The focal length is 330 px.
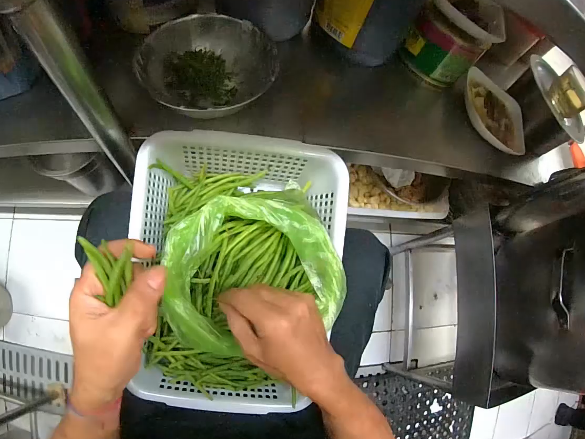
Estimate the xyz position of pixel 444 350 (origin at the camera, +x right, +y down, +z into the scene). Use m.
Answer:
(0.508, 0.391, 0.895)

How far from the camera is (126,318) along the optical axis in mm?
202

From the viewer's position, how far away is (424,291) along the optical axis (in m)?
0.95

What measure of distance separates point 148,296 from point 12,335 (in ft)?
2.78

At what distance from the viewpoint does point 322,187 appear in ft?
1.48

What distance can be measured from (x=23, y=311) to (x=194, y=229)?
2.613ft

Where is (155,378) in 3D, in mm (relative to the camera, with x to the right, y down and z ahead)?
(-176, 218, 373)

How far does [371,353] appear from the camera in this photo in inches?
34.50

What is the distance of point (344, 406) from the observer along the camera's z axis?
318 mm

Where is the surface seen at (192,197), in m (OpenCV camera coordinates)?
(-0.135, -0.030, 0.427)

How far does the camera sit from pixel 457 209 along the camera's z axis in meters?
0.73

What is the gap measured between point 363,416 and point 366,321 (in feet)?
0.45

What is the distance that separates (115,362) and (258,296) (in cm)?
14.3

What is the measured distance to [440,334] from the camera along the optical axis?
91.6 cm

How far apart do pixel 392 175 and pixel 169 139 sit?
437 mm

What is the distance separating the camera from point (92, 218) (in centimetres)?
38.4

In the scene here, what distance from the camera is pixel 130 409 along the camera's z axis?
0.33 meters
